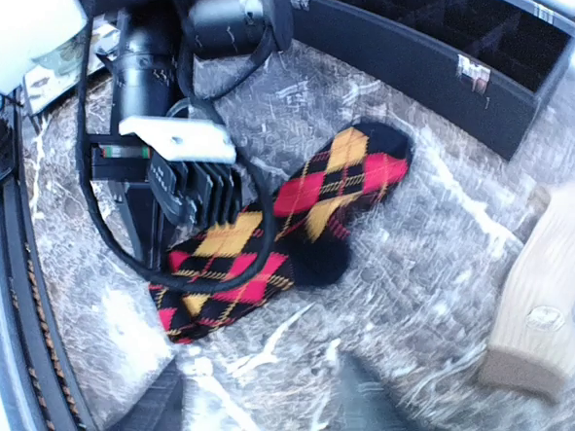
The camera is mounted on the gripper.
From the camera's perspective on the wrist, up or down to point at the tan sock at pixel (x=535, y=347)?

down

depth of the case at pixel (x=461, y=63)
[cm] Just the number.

23.2

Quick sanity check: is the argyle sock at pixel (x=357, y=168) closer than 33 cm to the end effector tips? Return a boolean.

true

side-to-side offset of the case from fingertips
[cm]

16.6 right

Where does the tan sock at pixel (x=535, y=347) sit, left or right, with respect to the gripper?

right

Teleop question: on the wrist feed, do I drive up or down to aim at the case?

up

